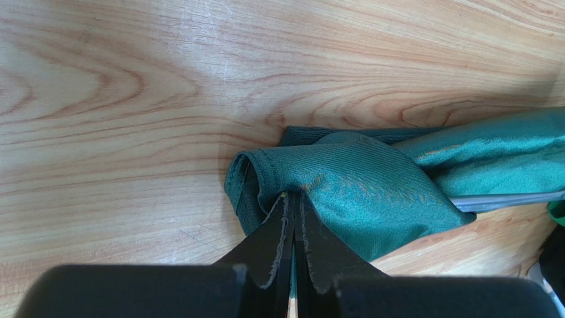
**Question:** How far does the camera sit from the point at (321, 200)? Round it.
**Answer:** The depth is 6 in.

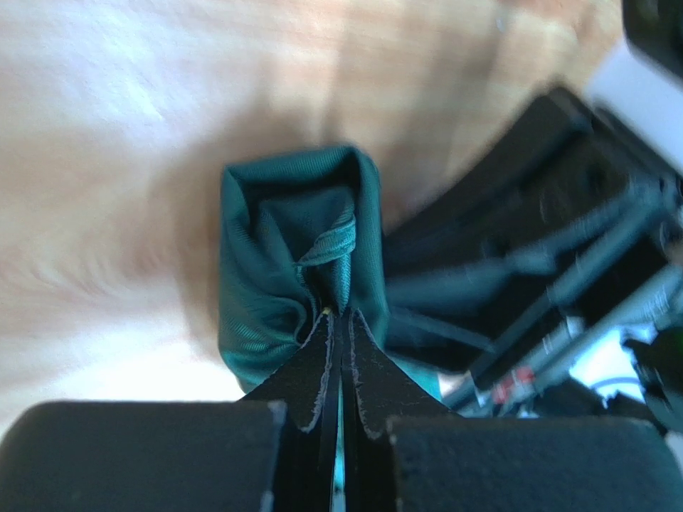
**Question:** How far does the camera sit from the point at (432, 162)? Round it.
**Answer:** The depth is 8 in.

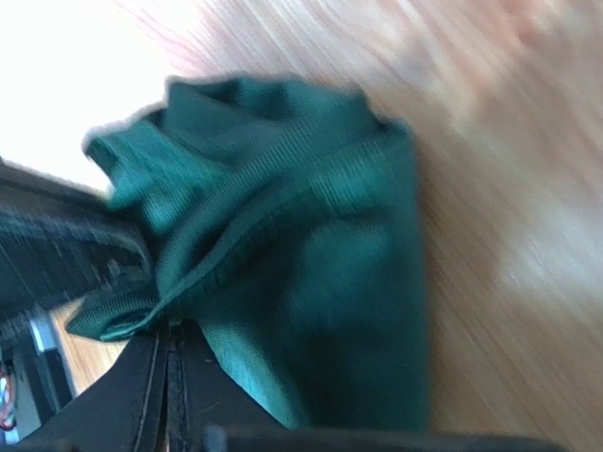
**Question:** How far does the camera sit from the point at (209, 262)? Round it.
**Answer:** The depth is 5 in.

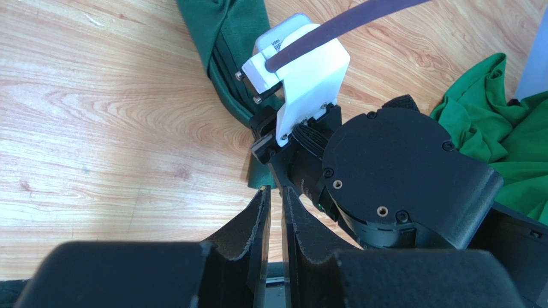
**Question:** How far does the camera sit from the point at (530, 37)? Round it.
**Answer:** The depth is 26 in.

